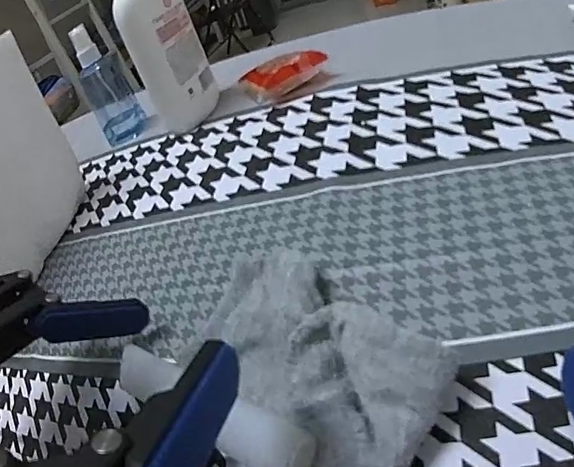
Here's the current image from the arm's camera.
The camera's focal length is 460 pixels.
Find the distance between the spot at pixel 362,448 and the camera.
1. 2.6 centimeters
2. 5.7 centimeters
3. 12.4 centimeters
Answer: 3
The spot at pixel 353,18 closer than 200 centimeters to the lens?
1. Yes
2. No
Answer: 2
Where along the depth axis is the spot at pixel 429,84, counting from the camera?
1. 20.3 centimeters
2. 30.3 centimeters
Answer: 2
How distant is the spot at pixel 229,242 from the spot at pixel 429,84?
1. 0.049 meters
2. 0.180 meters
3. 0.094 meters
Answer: 2
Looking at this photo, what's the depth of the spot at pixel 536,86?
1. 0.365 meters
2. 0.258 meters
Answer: 2
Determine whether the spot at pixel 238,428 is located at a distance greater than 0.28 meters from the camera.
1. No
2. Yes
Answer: 1
